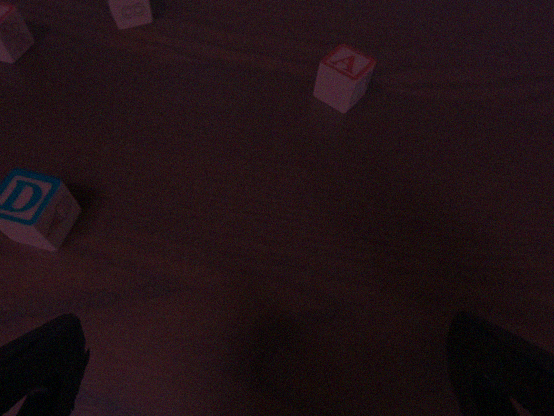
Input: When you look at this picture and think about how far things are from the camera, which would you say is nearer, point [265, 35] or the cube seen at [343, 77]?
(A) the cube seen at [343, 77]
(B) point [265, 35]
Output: A
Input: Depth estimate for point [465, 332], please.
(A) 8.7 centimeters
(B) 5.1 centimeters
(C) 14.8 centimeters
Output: A
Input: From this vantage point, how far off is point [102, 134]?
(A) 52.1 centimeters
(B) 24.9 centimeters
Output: B
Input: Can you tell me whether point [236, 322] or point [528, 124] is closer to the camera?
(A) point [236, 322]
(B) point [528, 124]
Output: A
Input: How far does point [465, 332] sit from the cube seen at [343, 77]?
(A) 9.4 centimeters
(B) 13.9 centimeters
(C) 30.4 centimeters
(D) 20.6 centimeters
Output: D
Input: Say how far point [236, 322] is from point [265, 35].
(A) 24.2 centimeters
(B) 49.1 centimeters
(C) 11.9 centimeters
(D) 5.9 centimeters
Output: A
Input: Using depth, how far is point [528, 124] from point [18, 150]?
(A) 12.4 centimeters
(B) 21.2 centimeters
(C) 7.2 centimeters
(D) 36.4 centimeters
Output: D
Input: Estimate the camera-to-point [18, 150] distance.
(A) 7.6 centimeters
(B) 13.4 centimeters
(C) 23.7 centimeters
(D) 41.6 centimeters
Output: C
